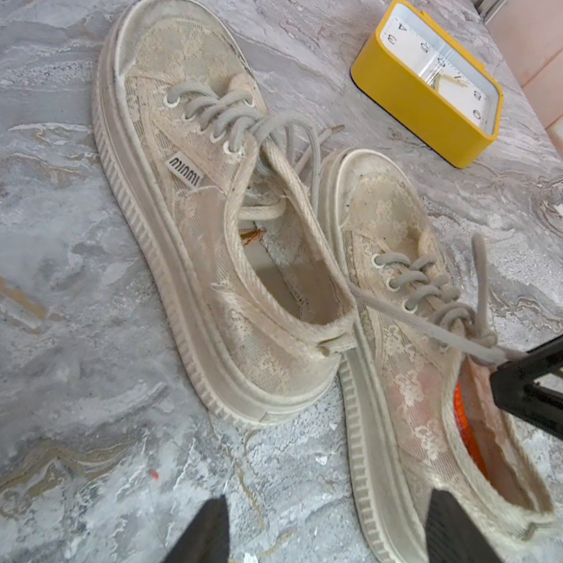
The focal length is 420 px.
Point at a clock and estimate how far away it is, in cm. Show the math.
Position in the image: (414, 107)
Edges: (372, 34), (497, 137)
Size in pixels = sqrt((497 - 372)**2 + (137 - 34)**2) = 162 px
Real size ~ 14.1 cm
Distance = focal length * real size / size in pixels = 420 * 14.1 / 162 = 36.6 cm
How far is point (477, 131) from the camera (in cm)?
36.9
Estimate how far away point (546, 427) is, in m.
0.176
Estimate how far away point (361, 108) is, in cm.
36.9
